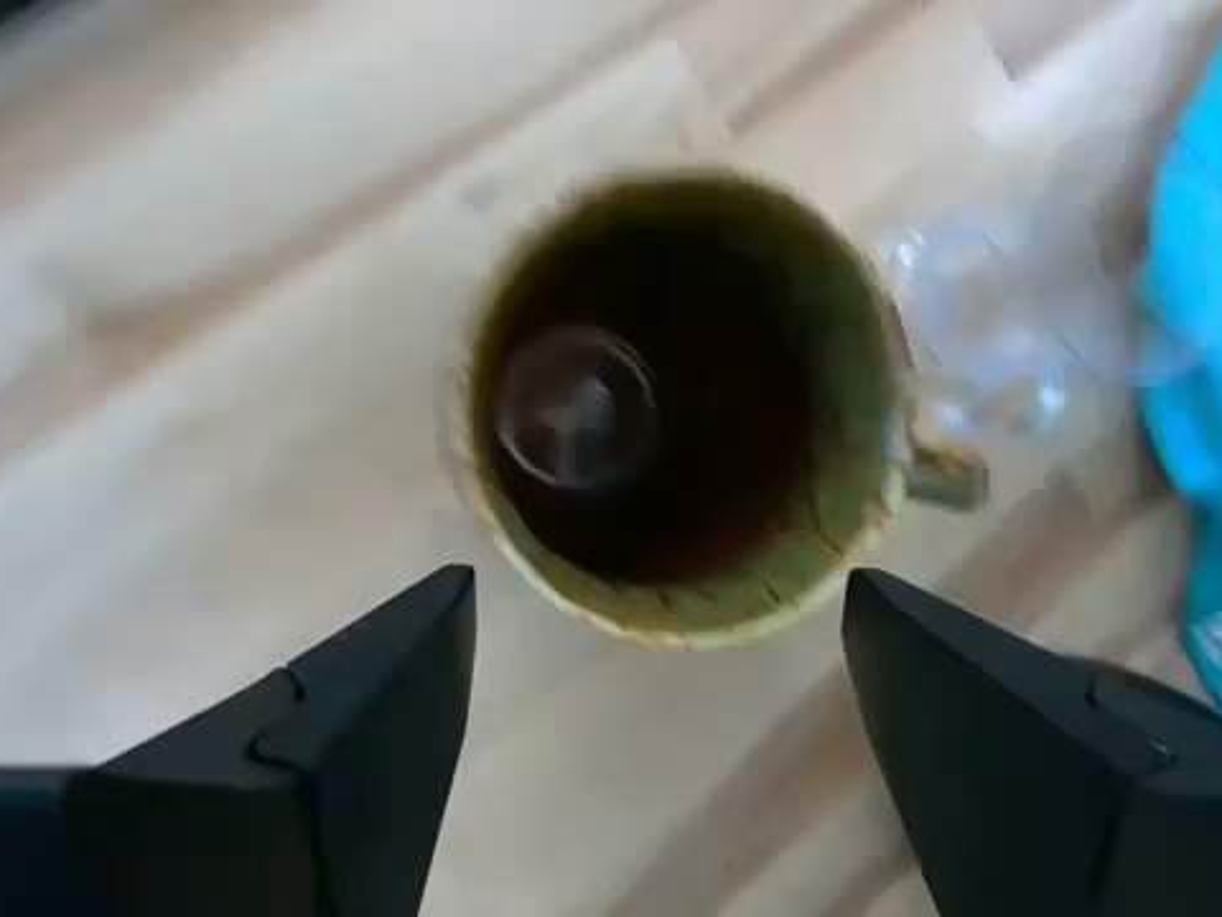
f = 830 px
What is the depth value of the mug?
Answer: approx. 276 mm
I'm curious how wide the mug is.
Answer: approx. 105 mm
